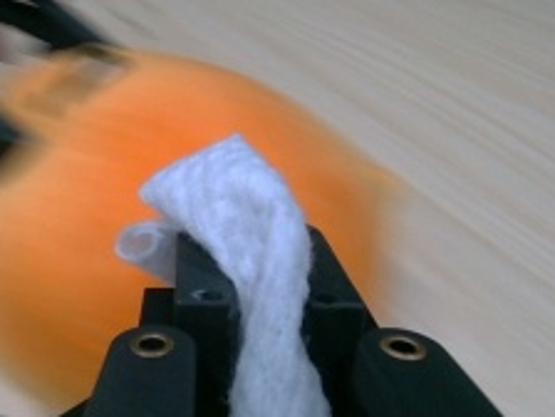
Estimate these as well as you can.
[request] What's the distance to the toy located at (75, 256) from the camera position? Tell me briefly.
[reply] Depth: 0.097 m.
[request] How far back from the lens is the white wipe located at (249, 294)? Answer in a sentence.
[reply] The white wipe located at (249, 294) sits about 0.080 m away.
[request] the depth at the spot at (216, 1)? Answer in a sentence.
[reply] It's 0.402 m away.
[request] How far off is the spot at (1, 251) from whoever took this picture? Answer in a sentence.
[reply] I'd estimate 0.100 m.
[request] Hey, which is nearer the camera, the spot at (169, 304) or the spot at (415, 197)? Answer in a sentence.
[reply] The closer one is the spot at (169, 304).
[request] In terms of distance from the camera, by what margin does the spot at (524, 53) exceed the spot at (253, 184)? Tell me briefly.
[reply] By about 0.290 m.
